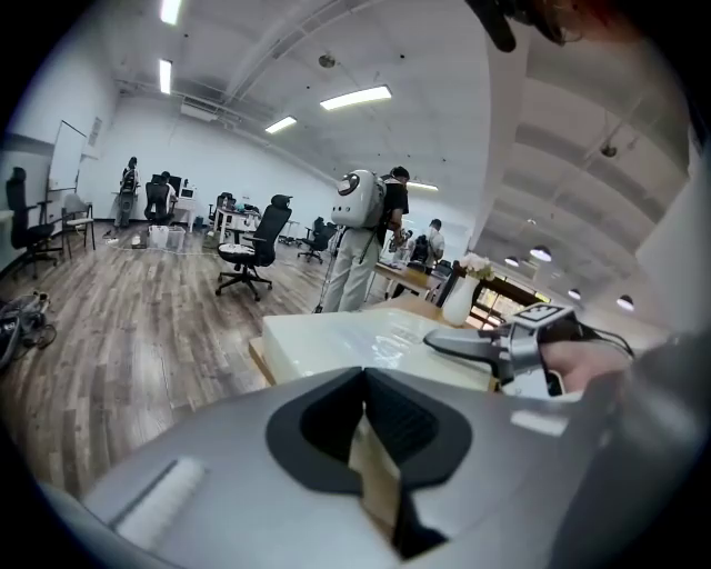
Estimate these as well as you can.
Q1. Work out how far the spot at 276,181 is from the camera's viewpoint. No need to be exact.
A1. 443 cm

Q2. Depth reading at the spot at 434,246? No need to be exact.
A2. 230 cm

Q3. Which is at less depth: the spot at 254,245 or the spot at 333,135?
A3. the spot at 254,245

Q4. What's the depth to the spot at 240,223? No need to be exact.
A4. 389 cm

